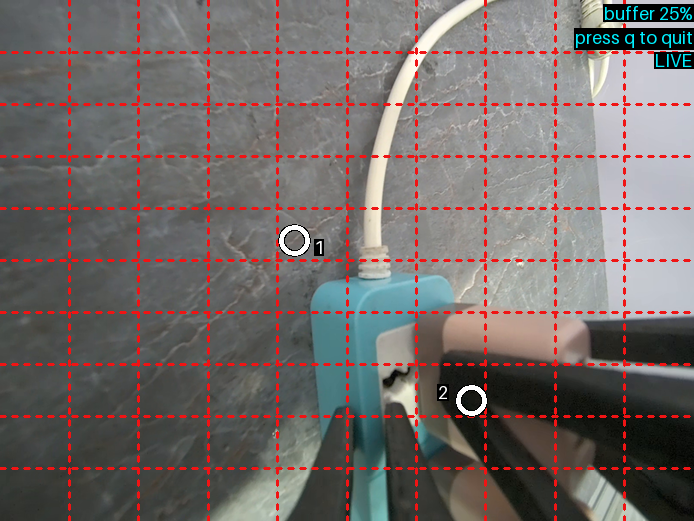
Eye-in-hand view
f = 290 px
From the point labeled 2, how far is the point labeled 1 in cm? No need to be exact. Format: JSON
{"value_cm": 8}
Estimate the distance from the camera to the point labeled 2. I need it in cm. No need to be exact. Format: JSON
{"value_cm": 8}
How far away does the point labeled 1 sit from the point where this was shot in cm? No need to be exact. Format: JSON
{"value_cm": 11}
